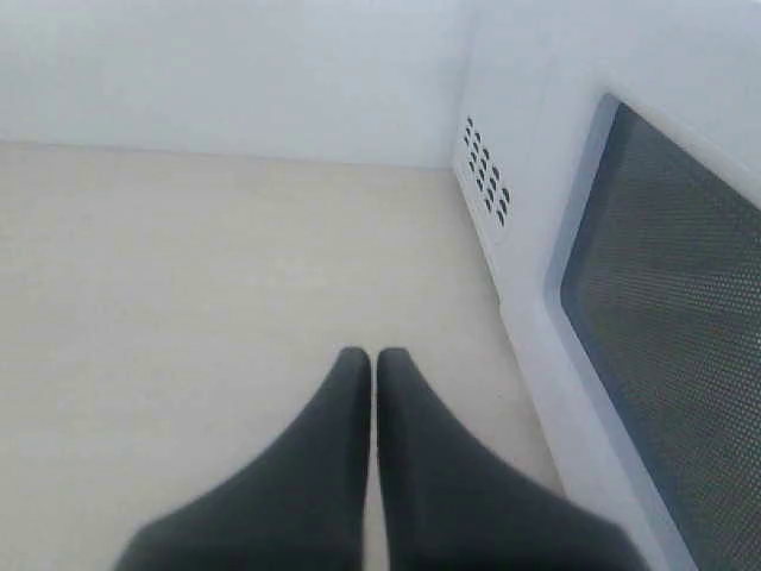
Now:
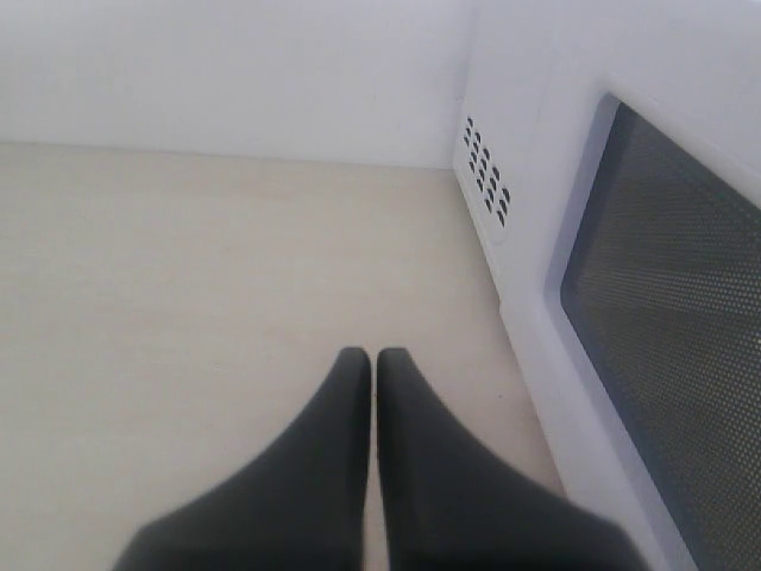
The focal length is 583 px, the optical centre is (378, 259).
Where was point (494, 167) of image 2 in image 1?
[493, 167]
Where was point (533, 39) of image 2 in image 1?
[533, 40]
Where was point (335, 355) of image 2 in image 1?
[335, 355]
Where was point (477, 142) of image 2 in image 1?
[477, 142]
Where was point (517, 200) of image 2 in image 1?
[516, 201]
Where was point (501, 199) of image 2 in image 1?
[501, 199]
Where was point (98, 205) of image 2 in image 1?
[98, 204]
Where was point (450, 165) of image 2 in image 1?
[450, 165]
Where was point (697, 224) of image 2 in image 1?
[697, 224]
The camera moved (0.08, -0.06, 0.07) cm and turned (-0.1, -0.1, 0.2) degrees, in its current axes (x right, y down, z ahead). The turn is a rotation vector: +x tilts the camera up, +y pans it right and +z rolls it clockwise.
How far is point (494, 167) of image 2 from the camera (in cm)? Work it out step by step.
Same point in image 1: (493, 167)
Lens distortion: small
Corrected for the turn = (493, 167) rotated by (0.1, 0.1, -0.2) degrees = (494, 166)
Shift in y = 166 - 167 = -1 px, too small to triangulate
Estimated depth ≈ 50.0 cm
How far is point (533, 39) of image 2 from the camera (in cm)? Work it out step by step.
Same point in image 1: (533, 40)
Lens distortion: small
Corrected for the turn = (533, 40) rotated by (0.1, 0.1, -0.2) degrees = (533, 38)
Shift in y = 38 - 39 = -1 px, too small to triangulate
Estimated depth ≈ 41.7 cm
